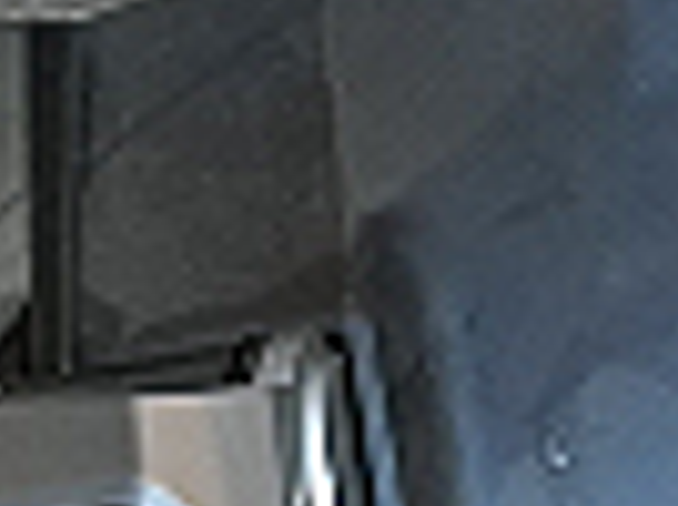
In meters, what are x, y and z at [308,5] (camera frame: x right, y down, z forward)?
(-0.019, -0.145, 0.527)

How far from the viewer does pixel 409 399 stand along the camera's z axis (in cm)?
40.7

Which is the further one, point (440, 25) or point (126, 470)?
point (440, 25)

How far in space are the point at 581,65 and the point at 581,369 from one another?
0.143 metres

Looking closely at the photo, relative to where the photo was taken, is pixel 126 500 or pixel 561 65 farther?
pixel 561 65

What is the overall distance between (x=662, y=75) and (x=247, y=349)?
0.225 m

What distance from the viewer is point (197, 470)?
0.884ft

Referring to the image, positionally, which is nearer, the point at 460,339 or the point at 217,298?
the point at 460,339

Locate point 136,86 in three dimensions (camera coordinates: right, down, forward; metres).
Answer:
(-0.126, -0.103, 0.549)

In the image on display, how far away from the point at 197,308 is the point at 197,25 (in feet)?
0.610

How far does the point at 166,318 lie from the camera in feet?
1.586

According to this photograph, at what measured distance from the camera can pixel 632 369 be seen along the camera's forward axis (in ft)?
1.263

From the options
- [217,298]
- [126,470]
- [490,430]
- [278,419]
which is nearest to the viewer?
[126,470]

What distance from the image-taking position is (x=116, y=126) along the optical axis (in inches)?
21.38

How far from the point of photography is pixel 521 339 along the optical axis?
0.401 meters

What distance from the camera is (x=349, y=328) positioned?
384mm

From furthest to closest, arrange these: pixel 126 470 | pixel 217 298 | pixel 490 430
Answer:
pixel 217 298
pixel 490 430
pixel 126 470

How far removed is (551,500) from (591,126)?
0.171m

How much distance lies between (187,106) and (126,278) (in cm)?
11.1

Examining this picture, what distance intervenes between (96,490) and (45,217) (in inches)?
12.39

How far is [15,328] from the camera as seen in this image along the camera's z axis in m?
0.482

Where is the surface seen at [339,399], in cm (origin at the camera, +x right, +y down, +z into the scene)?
(0.0, 6.0, 36.0)

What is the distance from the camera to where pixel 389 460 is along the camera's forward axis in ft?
1.222
